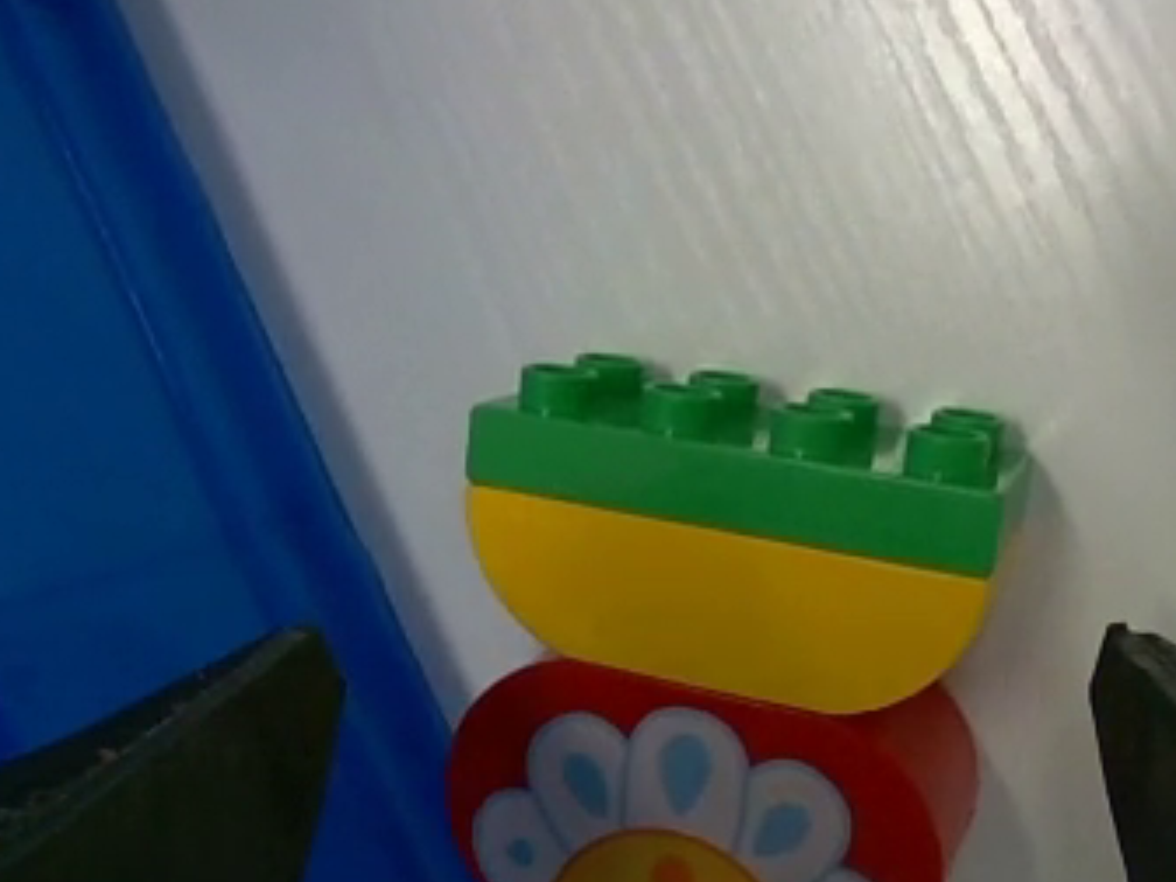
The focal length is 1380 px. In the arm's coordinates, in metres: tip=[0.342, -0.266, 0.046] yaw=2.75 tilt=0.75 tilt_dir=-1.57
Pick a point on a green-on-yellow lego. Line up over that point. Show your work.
Green-on-yellow lego: at (736, 533)
Spot straight below the gripper: (742, 647)
Offset right in the picture ≈ 0.000 m
Offset up in the picture ≈ 0.013 m
Picture right, in the arm's axes = (cos(yaw), sin(yaw)) = (cos(2.75), sin(2.75)) = (-0.924, 0.382)
Picture up, in the arm's axes = (-sin(yaw), cos(yaw)) = (-0.382, -0.924)
Move = offset right · picture right + offset up · picture up = 0.000 · (-0.924, 0.382) + 0.013 · (-0.382, -0.924) = (-0.005, -0.012) m
New position = tip + move = (0.342, -0.266) + (-0.005, -0.012) = (0.337, -0.278) m
Distance to move = √((-0.005)² + (-0.012)²) = 0.013 m
Already lined up (within 0.02 m)? 0.013 < 0.02, so yes
